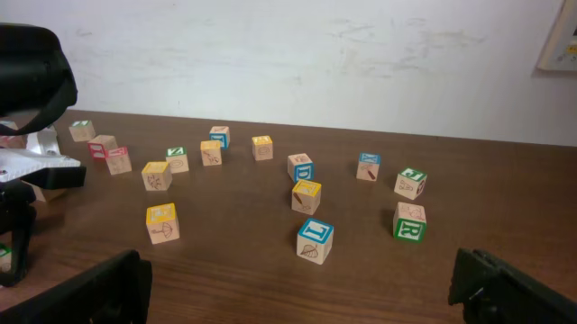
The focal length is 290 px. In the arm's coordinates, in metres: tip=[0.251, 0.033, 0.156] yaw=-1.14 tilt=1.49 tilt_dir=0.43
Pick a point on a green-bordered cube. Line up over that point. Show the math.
Green-bordered cube: pixel (409, 220)
Going straight down, the gripper lands: below the image
Offset right in the image ≈ 0.139 m
Offset up in the image ≈ 0.193 m
Image right, in the arm's axes = (cos(yaw), sin(yaw)) = (cos(-1.14), sin(-1.14)) = (0.418, -0.909)
Image up, in the arm's axes = (-sin(yaw), cos(yaw)) = (0.909, 0.418)
Move = offset right · image right + offset up · image up = 0.139 · (0.418, -0.909) + 0.193 · (0.909, 0.418) = (0.234, -0.046) m
Target = tip + move = (0.251, 0.033) + (0.234, -0.046) = (0.485, -0.013) m
Length of the move = √(0.234² + (-0.046)²) = 0.238 m
Lined up already (within 0.02 m)? 0.238 ≥ 0.02, so no
